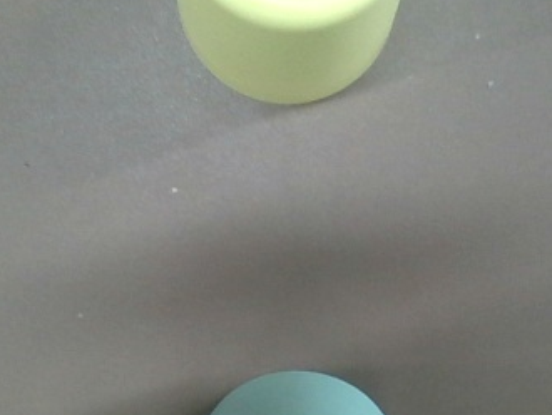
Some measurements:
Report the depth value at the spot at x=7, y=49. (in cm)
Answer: It's roughly 23.1 cm from the lens.
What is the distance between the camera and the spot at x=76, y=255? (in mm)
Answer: Roughly 235 mm from the viewpoint.
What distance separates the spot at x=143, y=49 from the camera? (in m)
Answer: It's 0.230 m away.
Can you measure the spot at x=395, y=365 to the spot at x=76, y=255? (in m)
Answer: Estimated: 0.124 m.
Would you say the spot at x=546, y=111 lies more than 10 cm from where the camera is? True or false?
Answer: true
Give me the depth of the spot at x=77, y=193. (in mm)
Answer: Its depth is about 234 mm.
